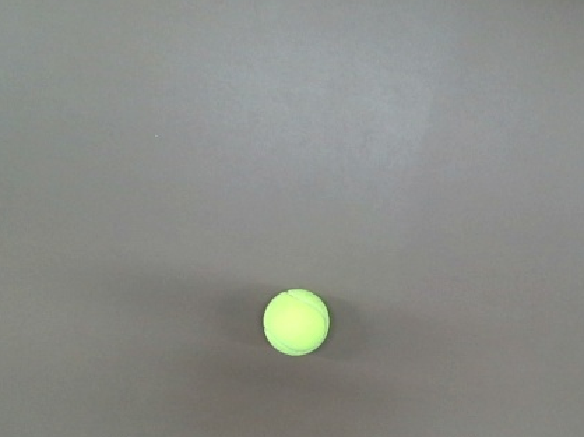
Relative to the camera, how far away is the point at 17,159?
0.569 metres

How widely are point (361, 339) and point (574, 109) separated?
12.58 inches

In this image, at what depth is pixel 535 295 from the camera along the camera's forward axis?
21.61 inches

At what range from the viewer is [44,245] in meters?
0.576

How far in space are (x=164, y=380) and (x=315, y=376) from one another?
0.532 feet

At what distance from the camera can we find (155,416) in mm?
585

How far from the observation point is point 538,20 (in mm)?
525

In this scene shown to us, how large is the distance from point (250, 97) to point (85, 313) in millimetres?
285

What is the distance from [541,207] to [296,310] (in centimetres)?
27.3

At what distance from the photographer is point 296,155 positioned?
21.71 inches

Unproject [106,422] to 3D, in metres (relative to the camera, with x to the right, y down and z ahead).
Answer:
(-0.201, 0.222, 0.588)

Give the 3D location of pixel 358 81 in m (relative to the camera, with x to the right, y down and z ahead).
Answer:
(0.066, -0.135, 0.541)

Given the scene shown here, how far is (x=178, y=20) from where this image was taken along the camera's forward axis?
0.547 m

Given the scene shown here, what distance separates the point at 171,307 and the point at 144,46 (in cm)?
26.4

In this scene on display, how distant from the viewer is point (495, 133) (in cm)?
53.7

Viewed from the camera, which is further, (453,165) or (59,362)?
(59,362)

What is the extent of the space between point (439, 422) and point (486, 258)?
185 millimetres

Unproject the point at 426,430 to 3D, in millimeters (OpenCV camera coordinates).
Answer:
(147, 231, 568)

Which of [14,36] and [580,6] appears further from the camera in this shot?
[14,36]

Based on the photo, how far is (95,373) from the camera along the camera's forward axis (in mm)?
585
